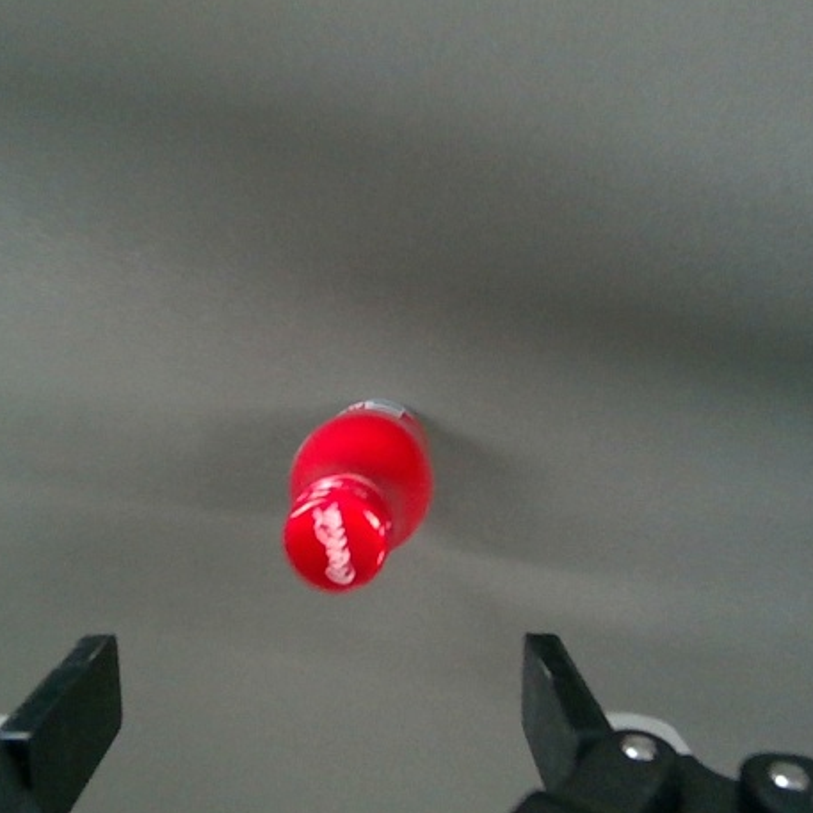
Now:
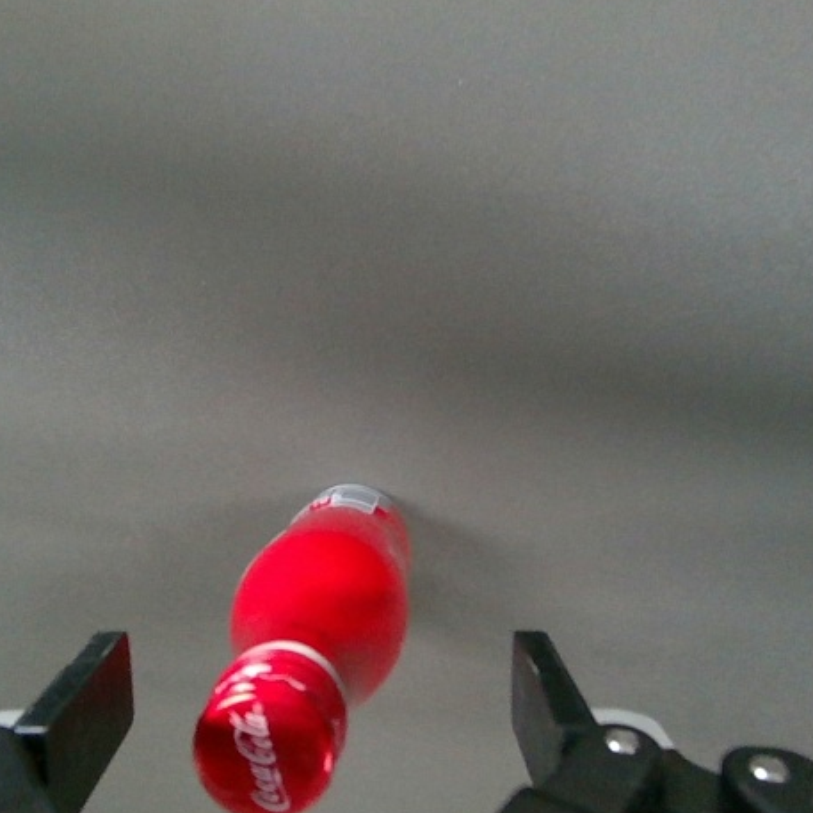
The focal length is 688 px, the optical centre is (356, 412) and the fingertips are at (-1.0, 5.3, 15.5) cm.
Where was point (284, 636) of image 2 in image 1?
[346, 473]
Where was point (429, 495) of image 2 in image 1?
[449, 412]
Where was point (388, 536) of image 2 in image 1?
[415, 433]
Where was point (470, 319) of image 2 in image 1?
[491, 258]
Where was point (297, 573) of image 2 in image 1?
[347, 439]
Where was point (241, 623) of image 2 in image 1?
[306, 469]
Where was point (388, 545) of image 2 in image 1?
[417, 435]
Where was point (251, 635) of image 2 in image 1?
[318, 473]
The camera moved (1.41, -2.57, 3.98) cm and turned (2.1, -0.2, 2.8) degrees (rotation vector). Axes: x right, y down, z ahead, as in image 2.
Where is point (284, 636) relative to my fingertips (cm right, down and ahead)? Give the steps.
Match in image 1: (346, 473)
Lens distortion: small
Without the rotation = (346, 473) rotated by (-2.1, 0.2, -2.8) degrees = (352, 499)
Disparity in y = 499 - 636 = -137 px
Pixels from centre = 499 - 412 = 87 px
Depth = (focal length × move down - pixels from centre × move ahead) / disparity = (688 × (-2.57) - 87 × 3.98) / (-137) = (-1768.16 - 346.26) / (-137) = -2114.42 / (-137) = 15.4 cm
Right of the camera = (x - centre x) × depth / focal length = (284 - 356) × 15.4 / 688 = -1.6 cm
Down from the camera = (y - centre y) × depth / focal length = (636 - 412) × 15.4 / 688 = 5.0 cm
Offset = (right, down, depth) - fingertips = (-1.6, 5.0, 15.4) - (-1.0, 5.3, 15.5) = (-0.6, -0.3, -0.1) cm
Between the fingers? yes
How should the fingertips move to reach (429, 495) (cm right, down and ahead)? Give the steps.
Match in image 1: (449, 412)
Lens distortion: small
Without the rotation = (449, 412) rotated by (-2.1, 0.2, -2.8) degrees = (452, 433)
Disparity in y = 433 - 495 = -62 px
Pixels from centre = 433 - 412 = 21 px
Depth = (focal length × move down - pixels from centre × move ahead) / disparity = (688 × (-2.57) - 21 × 3.98) / (-62) = (-1768.16 - 83.58) / (-62) = -1851.74 / (-62) = 29.9 cm
Right of the camera = (x - centre x) × depth / focal length = (429 - 356) × 29.9 / 688 = 3.2 cm
Down from the camera = (y - centre y) × depth / focal length = (495 - 412) × 29.9 / 688 = 3.6 cm
Offset = (right, down, depth) - fingertips = (3.2, 3.6, 29.9) - (-1.0, 5.3, 15.5) = (4.2, -1.7, 14.4) cm
Between the fingers? no
